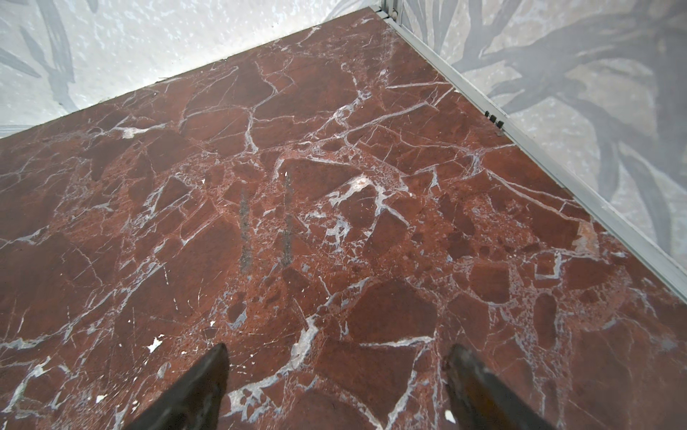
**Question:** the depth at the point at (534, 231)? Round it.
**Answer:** 22 centimeters or so.

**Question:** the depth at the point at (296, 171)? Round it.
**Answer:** 28 centimeters or so.

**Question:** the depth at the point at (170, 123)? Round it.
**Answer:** 35 centimeters or so.

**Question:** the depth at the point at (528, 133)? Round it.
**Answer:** 33 centimeters or so.

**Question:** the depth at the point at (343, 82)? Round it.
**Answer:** 35 centimeters or so.

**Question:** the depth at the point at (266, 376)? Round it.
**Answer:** 19 centimeters or so.

